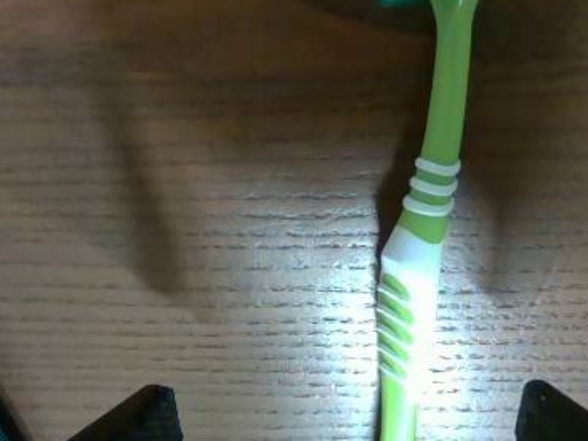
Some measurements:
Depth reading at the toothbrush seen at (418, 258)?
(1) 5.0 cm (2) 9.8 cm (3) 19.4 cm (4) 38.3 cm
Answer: (2)
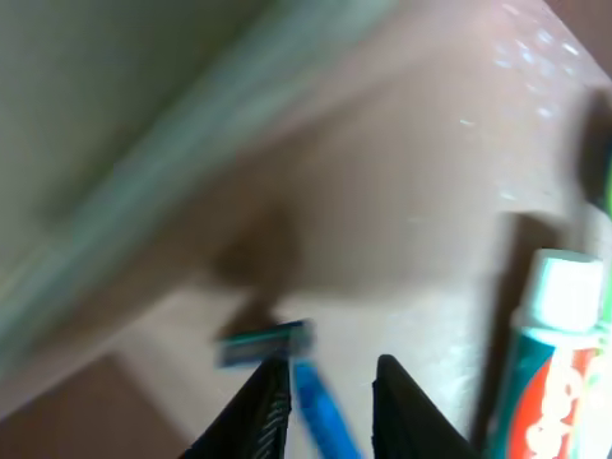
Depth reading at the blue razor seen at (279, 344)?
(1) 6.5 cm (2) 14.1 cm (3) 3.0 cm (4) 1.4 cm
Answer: (2)
